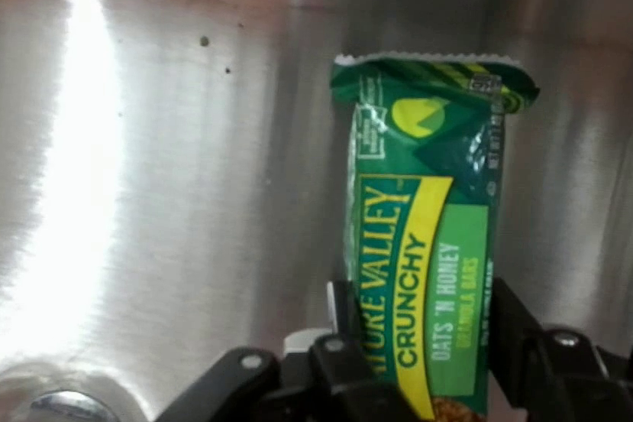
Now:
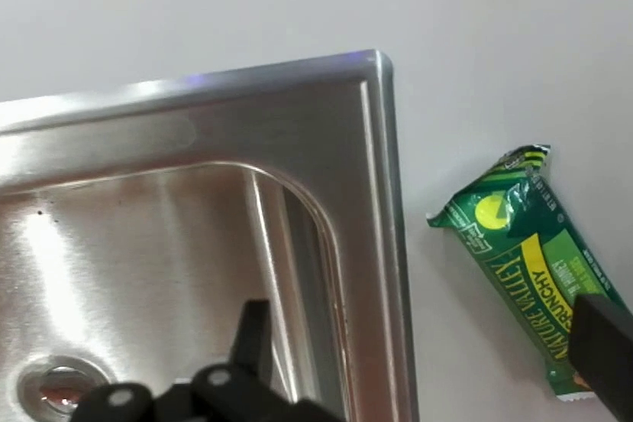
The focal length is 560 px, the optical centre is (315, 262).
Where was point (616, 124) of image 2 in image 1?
out of view
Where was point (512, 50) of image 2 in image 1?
out of view
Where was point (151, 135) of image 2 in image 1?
out of view
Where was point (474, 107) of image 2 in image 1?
out of view
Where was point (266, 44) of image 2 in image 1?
out of view
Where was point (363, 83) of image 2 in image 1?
out of view
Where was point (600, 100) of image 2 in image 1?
out of view
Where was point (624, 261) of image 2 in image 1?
out of view
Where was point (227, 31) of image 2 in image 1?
out of view
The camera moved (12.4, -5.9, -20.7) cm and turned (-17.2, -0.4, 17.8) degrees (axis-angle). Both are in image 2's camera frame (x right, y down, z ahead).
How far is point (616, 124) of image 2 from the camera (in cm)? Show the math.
Same point in image 1: out of view, so can't triangulate
Estimated depth ≈ 25.0 cm
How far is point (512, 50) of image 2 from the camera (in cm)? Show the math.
Same point in image 1: out of view, so can't triangulate
Estimated depth ≈ 23.4 cm
